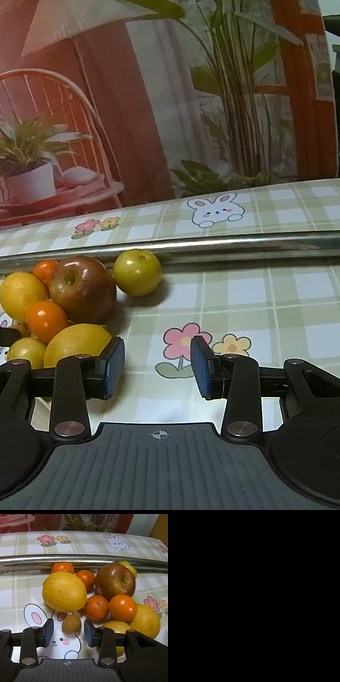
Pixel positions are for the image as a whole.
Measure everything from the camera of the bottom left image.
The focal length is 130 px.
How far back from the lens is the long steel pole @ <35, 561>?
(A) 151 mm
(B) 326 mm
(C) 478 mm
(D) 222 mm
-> D
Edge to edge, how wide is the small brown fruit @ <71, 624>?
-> 26 mm.
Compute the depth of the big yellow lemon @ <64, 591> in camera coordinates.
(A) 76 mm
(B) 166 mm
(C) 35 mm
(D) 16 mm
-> B
